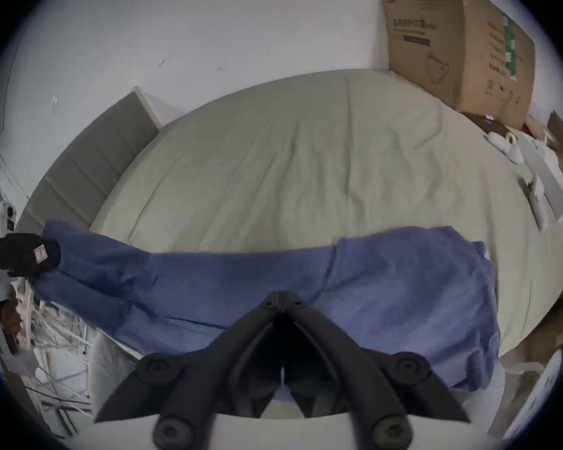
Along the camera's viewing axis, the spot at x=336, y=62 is 66.7 cm out.
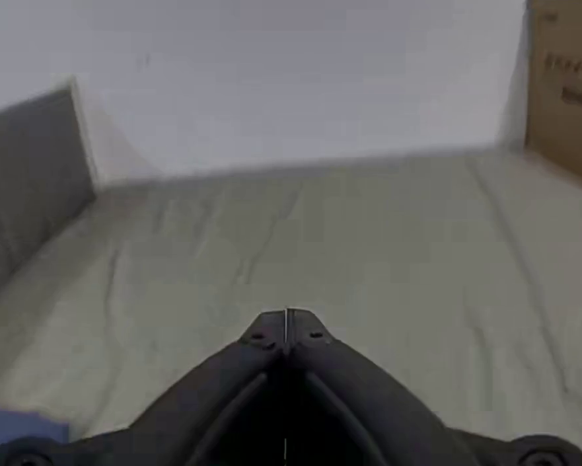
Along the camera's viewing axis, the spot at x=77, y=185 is 102.3 cm out.
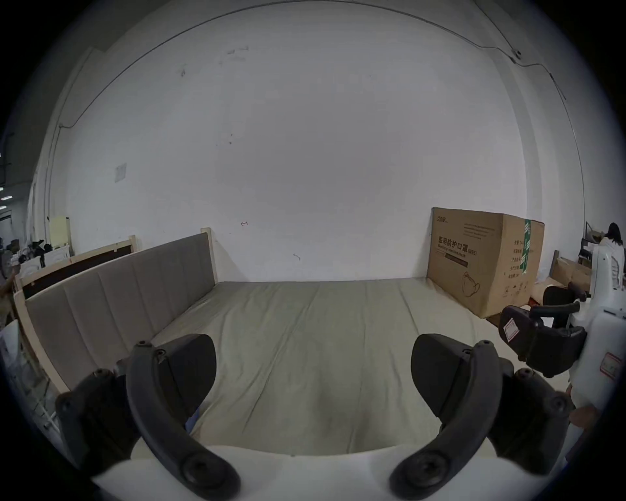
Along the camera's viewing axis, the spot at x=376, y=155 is 99.7 cm out.
